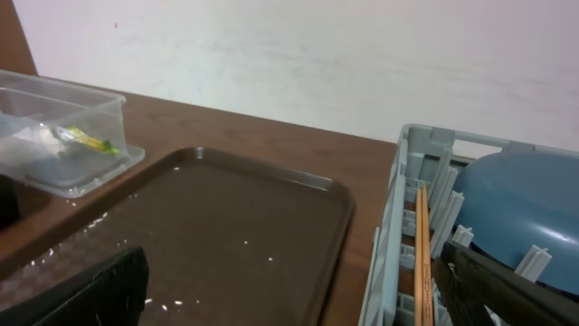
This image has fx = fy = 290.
Q: Side of the chopstick at [419, 190] with respect to the end effector: left or right?
A: Right
